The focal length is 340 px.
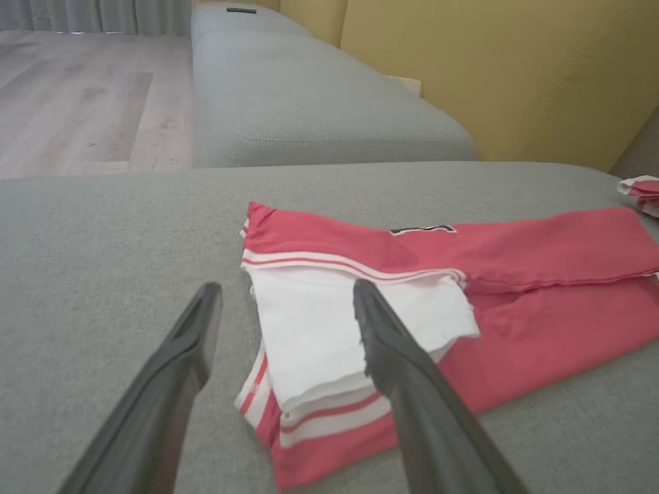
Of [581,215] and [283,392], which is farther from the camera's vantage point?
[581,215]

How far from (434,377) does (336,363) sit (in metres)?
0.115

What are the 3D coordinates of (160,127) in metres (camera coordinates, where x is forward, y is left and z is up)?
(1.362, 0.719, 0.511)

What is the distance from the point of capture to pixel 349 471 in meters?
0.167

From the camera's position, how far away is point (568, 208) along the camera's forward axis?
0.442 meters

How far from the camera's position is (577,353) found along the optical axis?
0.244 meters

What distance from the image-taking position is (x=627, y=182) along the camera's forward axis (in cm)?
48.3

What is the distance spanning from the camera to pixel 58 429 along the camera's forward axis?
148mm

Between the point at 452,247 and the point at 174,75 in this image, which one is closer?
the point at 452,247

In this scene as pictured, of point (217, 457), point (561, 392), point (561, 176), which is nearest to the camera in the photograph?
point (217, 457)

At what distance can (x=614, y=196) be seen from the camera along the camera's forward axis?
0.515 meters

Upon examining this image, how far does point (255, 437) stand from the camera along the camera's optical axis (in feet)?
0.551

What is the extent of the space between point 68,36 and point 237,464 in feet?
11.959

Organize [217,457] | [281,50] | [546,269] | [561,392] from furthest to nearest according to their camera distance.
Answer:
[281,50] > [546,269] > [561,392] > [217,457]

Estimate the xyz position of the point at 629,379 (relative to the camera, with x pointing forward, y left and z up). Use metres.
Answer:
(0.249, -0.211, -0.094)

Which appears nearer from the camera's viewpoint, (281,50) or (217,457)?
(217,457)

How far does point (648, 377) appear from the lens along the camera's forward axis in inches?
10.06

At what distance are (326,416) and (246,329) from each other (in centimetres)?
7.6

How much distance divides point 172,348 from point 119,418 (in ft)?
0.062

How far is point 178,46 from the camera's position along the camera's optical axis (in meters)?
2.678

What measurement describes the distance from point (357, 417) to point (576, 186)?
0.514 metres

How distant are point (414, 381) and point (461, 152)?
0.763m

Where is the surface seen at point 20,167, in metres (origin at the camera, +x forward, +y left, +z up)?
(0.969, 1.013, 0.266)
